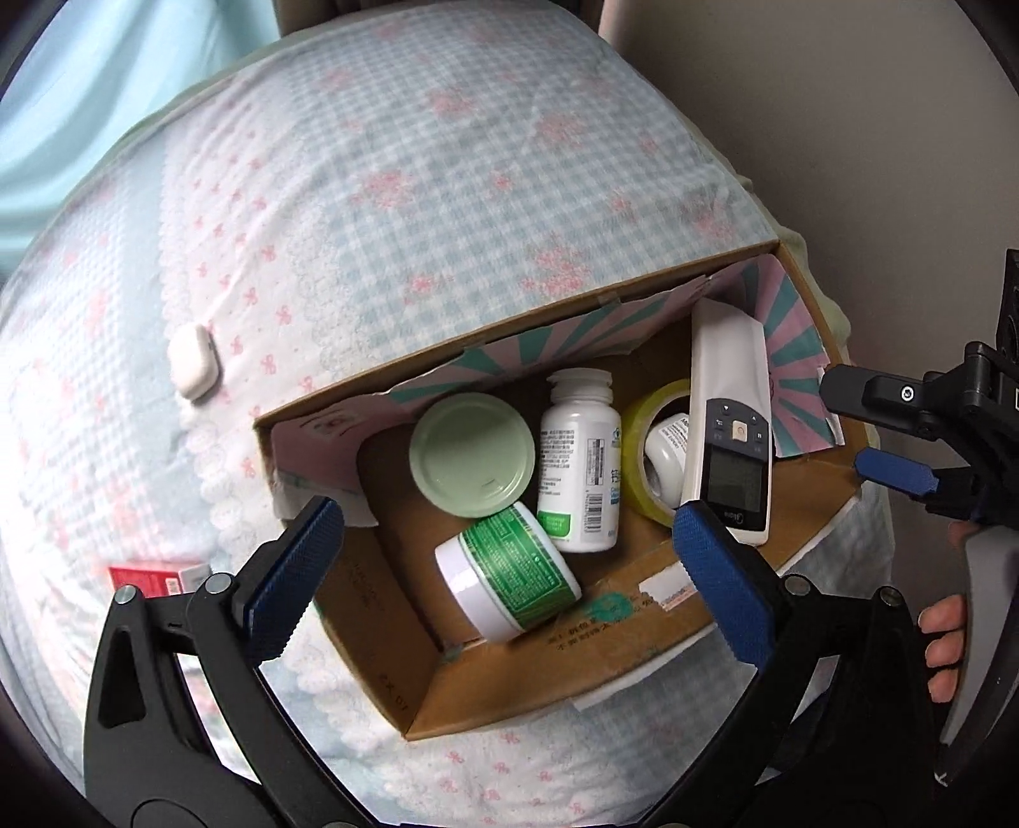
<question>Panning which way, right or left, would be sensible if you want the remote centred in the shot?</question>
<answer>right</answer>
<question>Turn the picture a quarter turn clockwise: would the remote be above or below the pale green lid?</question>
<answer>below</answer>
